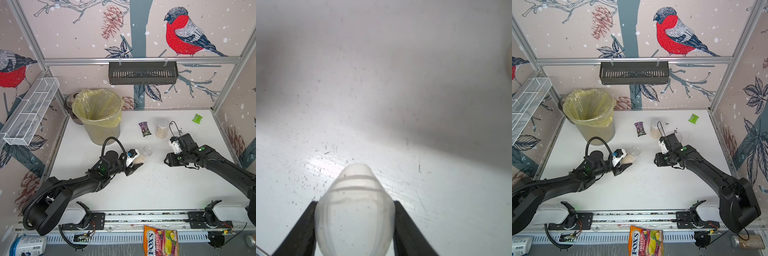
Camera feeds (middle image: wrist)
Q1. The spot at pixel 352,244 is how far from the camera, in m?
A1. The depth is 0.084 m.

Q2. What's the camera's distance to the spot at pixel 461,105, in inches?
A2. Maybe 6.7 in.

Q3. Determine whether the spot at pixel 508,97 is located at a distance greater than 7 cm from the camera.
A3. Yes.

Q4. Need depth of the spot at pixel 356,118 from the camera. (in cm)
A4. Maybe 18.5 cm.

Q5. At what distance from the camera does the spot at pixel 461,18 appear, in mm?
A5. Its depth is about 165 mm.

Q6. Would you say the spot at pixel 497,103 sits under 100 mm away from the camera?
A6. No.

